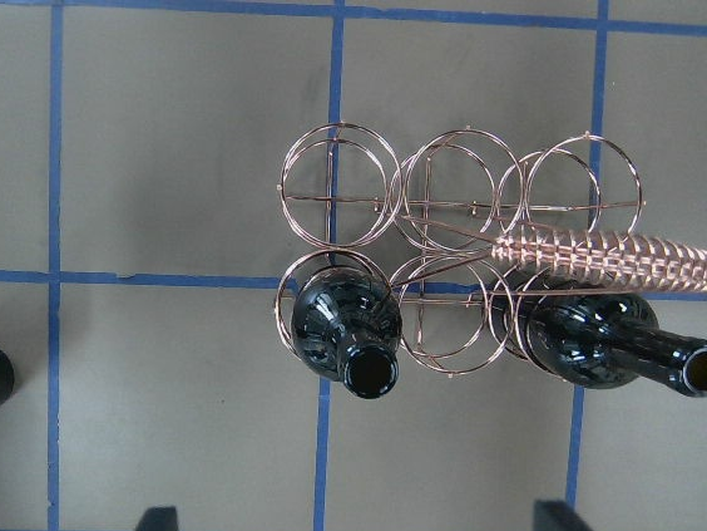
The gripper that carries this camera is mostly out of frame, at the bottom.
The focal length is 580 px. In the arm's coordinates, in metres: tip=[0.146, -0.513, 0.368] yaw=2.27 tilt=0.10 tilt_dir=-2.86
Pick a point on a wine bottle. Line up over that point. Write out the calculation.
Wine bottle: at (346, 314)
Where the gripper would land: (307, 355)
Offset right in the image ≈ 0.019 m
Offset up in the image ≈ 0.046 m
Image right, in the arm's axes = (cos(yaw), sin(yaw)) = (cos(2.27), sin(2.27)) = (-0.644, 0.765)
Image up, in the arm's axes = (-sin(yaw), cos(yaw)) = (-0.765, -0.644)
Move = offset right * image right + offset up * image up = 0.019 * (-0.644, 0.765) + 0.046 * (-0.765, -0.644) = (-0.047, -0.015) m
New position = tip + move = (0.146, -0.513) + (-0.047, -0.015) = (0.099, -0.528) m
Length of the move = sqrt((-0.047)^2 + (-0.015)^2) = 0.049 m
Lined up before the move (within 0.02 m)? 0.049 >= 0.02, so no
